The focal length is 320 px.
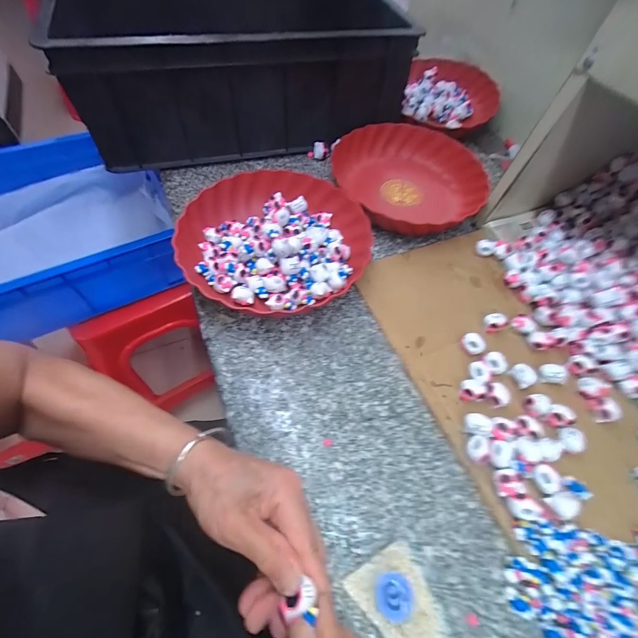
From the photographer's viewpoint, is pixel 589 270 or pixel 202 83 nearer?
pixel 589 270

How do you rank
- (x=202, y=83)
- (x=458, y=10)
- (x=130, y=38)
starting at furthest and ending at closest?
(x=458, y=10) > (x=202, y=83) > (x=130, y=38)

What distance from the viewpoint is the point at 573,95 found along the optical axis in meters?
0.331

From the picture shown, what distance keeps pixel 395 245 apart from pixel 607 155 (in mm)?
339

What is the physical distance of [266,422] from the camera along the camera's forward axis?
334 mm

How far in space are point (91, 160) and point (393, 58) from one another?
74.6cm

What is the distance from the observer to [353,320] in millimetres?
406

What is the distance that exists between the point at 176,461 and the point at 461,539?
10.37 inches

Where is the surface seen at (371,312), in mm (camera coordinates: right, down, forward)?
(69, -8, 413)

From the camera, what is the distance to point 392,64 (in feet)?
1.611

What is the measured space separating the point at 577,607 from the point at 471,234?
43.3 centimetres

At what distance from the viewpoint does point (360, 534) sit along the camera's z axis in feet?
0.949

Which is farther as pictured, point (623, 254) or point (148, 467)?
point (623, 254)

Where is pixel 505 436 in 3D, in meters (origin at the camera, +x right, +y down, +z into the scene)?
(0.190, 0.120, 0.323)

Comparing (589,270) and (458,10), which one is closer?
(589,270)

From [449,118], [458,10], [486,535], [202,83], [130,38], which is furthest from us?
[458,10]

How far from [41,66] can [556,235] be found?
2885 millimetres

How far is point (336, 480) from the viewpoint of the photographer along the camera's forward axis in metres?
0.310

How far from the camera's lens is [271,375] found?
0.361 metres

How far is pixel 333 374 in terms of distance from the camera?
14.41 inches

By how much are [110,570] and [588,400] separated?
0.464 metres

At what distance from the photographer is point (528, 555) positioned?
0.917ft

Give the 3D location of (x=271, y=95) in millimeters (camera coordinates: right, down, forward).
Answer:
(-73, -342, 485)
